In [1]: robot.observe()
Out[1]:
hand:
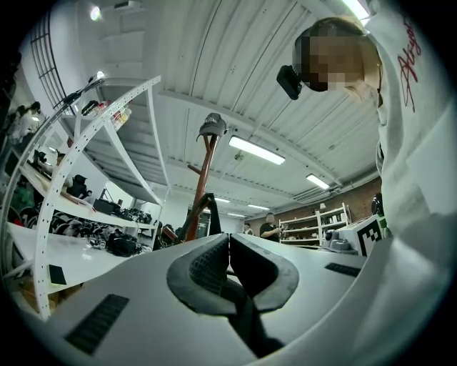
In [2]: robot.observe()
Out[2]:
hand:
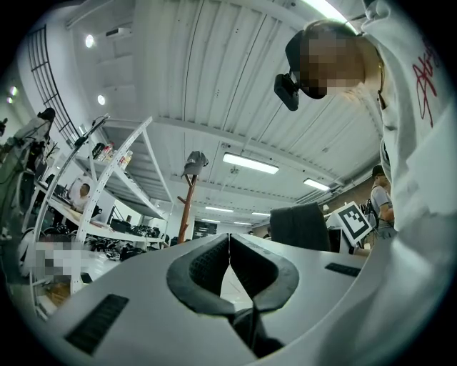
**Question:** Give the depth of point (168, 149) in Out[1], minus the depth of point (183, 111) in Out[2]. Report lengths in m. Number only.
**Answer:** 1.05

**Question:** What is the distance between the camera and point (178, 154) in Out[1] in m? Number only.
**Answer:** 2.79

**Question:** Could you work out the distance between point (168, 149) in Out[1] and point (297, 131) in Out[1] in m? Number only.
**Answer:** 3.04

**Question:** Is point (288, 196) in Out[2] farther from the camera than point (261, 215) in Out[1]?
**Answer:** No

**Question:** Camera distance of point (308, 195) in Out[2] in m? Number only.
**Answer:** 3.75

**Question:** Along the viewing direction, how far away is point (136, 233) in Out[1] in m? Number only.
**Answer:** 1.67

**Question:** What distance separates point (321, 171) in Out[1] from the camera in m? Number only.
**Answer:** 2.41

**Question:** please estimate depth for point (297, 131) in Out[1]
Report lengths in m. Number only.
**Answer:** 1.76

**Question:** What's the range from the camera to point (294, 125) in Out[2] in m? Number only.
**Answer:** 1.66

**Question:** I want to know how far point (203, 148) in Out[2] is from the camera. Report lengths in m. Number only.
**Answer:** 2.27

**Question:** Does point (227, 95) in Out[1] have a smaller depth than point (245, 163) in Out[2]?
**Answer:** Yes

